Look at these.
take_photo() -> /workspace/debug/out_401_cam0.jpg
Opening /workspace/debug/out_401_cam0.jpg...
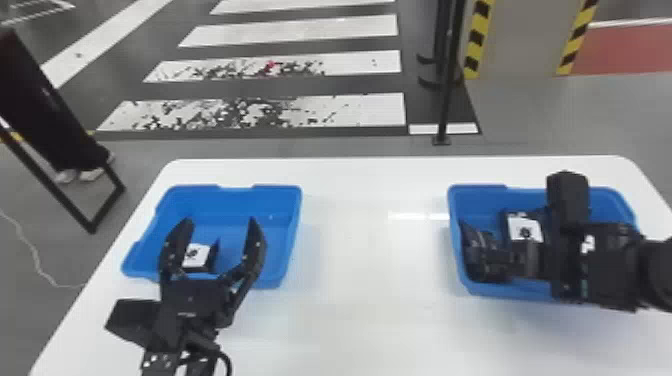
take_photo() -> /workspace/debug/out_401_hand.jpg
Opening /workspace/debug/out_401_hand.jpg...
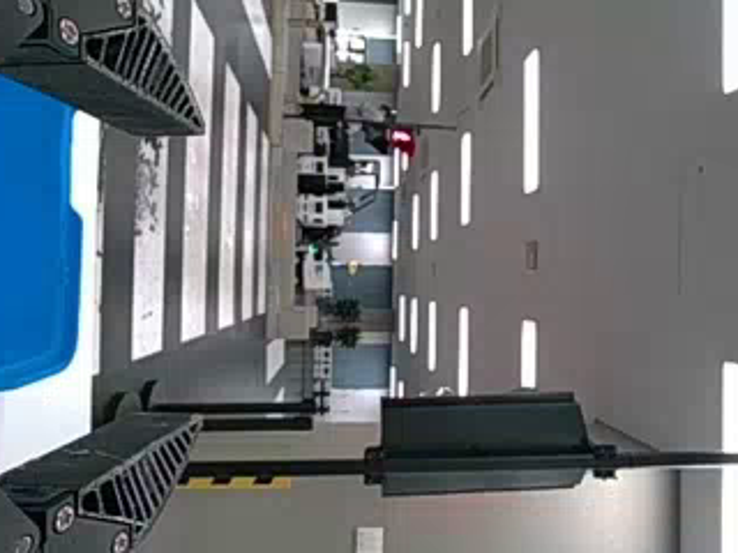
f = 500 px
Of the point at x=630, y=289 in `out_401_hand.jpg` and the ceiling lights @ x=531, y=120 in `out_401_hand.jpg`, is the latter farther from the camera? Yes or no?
Yes.
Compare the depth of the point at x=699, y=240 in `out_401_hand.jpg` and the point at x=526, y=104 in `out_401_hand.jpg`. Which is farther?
The point at x=526, y=104 in `out_401_hand.jpg`.
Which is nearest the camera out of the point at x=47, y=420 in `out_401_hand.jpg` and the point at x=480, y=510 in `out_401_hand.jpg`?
The point at x=47, y=420 in `out_401_hand.jpg`.
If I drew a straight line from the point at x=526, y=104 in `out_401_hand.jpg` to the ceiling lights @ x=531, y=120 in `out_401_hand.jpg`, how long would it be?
0.23 m.
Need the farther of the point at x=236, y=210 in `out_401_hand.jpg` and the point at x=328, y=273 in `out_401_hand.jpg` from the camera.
The point at x=328, y=273 in `out_401_hand.jpg`.
